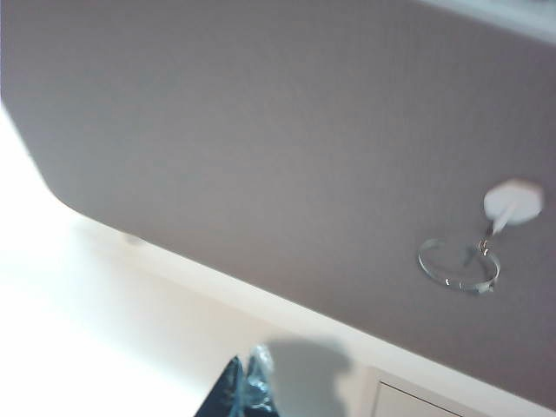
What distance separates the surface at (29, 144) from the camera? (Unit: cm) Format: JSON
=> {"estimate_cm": 38.2}
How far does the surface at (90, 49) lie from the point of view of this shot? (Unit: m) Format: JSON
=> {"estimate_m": 0.259}
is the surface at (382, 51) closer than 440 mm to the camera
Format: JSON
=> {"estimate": true}
